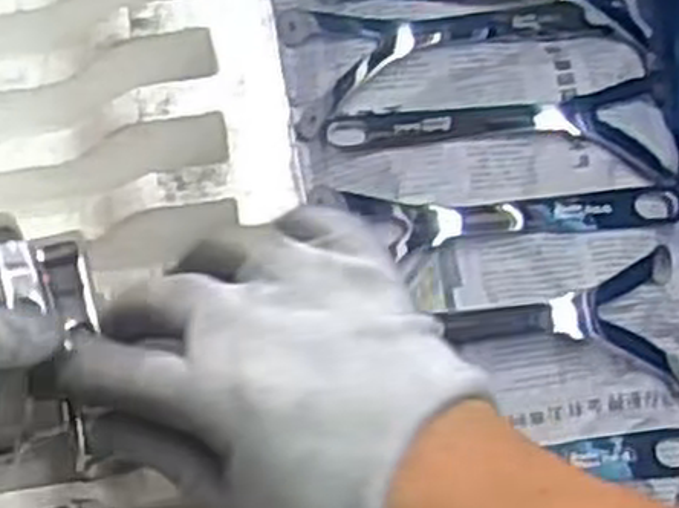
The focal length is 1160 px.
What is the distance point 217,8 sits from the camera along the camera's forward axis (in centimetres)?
44.0

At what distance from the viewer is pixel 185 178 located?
0.420 meters

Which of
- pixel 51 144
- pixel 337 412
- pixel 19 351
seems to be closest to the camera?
pixel 337 412

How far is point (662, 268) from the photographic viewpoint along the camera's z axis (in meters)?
0.700

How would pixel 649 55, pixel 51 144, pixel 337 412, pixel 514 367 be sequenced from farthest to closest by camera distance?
pixel 649 55 → pixel 514 367 → pixel 51 144 → pixel 337 412

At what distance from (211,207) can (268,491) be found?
134mm

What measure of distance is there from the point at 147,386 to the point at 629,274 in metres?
0.408

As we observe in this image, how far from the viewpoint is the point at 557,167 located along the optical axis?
69.9 cm

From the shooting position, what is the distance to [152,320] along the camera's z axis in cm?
35.0

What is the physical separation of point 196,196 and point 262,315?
0.306 ft

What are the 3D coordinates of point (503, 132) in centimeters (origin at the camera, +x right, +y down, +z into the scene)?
(9.8, -7.2, 70.8)

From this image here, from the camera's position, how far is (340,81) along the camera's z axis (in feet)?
2.419

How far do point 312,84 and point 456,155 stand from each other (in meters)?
0.101

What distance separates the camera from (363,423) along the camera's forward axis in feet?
1.029

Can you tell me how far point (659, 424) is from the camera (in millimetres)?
657

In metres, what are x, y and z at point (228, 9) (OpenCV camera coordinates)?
(-0.042, -0.092, 0.440)

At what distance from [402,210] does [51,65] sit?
29.8 centimetres

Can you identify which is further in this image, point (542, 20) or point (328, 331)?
point (542, 20)

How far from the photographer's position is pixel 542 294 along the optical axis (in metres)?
0.675

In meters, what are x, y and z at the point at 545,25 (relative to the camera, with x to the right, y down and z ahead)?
(0.128, -0.143, 0.745)

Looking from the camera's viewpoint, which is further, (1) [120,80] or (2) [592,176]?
(2) [592,176]

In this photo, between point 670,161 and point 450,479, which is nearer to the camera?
point 450,479

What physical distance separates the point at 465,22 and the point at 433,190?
0.124 meters
